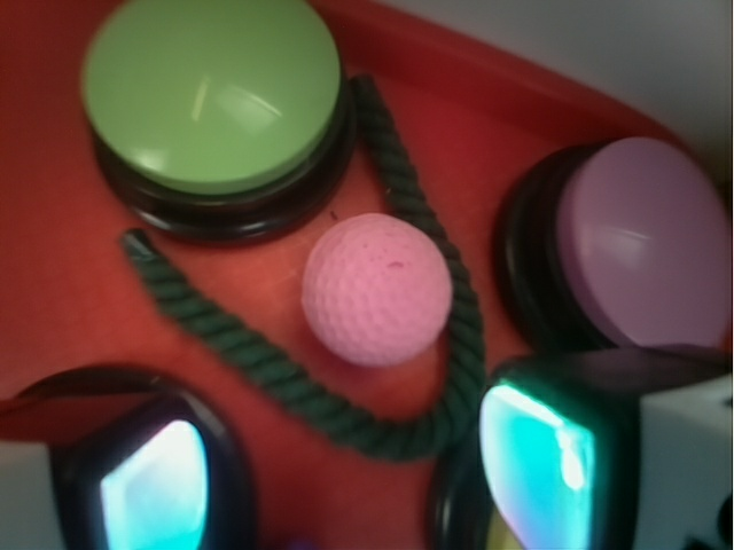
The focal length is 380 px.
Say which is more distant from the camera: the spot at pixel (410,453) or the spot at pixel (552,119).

The spot at pixel (552,119).

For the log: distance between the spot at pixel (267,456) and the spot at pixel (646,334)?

4.6 inches.

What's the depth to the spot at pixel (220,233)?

4.5 inches.

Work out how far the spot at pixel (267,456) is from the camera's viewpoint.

4.5 inches.

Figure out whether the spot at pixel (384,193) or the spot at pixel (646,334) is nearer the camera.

The spot at pixel (646,334).

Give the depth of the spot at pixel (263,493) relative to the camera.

4.4 inches.

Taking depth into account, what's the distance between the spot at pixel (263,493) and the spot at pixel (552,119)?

6.5 inches.

